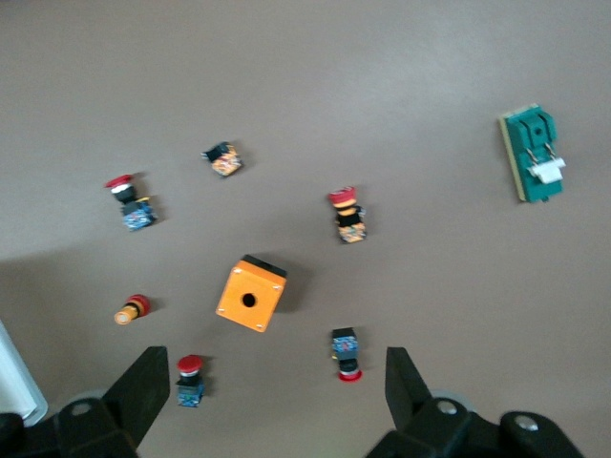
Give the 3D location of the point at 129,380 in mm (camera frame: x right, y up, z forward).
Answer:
(-59, -48, 120)

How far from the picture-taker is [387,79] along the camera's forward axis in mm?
493

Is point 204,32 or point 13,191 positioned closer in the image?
point 204,32

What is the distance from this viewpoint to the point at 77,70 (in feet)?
1.70

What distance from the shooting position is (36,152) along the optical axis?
551mm

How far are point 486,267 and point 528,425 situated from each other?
1.609ft

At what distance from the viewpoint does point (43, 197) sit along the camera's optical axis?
0.57 metres

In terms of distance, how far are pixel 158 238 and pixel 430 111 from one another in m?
0.44

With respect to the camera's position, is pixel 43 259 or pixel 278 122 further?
pixel 43 259

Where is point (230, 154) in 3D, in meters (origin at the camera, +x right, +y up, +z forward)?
(-0.106, 0.108, 0.506)

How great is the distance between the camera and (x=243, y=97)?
51.1cm

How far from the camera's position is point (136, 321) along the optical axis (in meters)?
0.60

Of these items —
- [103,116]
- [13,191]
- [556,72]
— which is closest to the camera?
[556,72]

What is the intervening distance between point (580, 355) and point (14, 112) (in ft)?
3.03

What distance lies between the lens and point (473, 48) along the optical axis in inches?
18.76

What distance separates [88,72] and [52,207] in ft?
0.70

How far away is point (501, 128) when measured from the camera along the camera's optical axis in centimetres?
49.6

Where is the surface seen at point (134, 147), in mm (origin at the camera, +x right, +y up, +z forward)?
(-255, 126, 538)

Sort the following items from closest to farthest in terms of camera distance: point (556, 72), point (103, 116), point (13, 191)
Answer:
point (556, 72)
point (103, 116)
point (13, 191)

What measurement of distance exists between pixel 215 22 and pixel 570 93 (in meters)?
0.48

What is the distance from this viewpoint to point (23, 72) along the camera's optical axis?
1.723 ft

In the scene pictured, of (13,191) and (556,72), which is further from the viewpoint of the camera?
(13,191)

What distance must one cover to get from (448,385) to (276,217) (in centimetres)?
38.4
